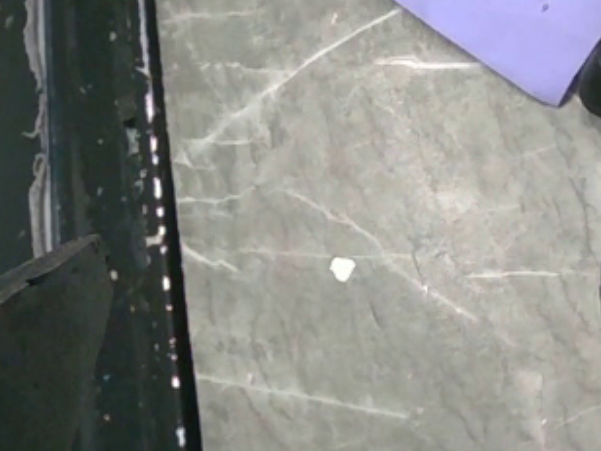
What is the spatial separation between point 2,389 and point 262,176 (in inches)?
9.22

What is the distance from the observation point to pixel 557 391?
0.263m

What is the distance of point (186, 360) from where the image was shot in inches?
13.69

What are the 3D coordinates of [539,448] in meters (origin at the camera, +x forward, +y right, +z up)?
(0.262, 0.074, -0.069)

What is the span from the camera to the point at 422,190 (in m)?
0.304

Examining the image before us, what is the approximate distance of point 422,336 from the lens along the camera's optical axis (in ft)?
0.958

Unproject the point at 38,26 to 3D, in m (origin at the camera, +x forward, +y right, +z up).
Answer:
(0.439, -0.133, 0.102)

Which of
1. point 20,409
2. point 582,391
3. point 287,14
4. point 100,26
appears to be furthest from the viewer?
point 100,26

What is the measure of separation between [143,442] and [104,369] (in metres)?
0.038

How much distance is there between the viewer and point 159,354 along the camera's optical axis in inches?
13.87

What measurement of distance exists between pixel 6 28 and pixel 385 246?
0.854 ft

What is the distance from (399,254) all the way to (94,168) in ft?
0.538

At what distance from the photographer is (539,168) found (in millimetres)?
281

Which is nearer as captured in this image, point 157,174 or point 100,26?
point 157,174

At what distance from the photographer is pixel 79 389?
5.61 inches

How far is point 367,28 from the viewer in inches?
13.08

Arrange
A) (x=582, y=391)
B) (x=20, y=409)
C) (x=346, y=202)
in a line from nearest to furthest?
(x=20, y=409), (x=582, y=391), (x=346, y=202)

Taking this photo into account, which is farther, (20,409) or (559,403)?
(559,403)

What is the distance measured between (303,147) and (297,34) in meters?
0.051

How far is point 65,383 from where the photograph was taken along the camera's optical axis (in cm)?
13.5

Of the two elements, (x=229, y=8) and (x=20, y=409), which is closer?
(x=20, y=409)

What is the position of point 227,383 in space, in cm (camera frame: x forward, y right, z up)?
(33.2, -2.7, -6.0)

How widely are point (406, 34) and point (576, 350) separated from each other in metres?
0.136
